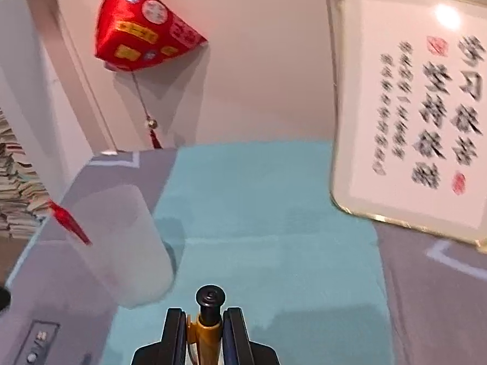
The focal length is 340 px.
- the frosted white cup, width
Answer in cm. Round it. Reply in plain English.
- Best guess: 7 centimetres.
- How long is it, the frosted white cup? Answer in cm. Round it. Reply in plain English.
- 11 centimetres or so.
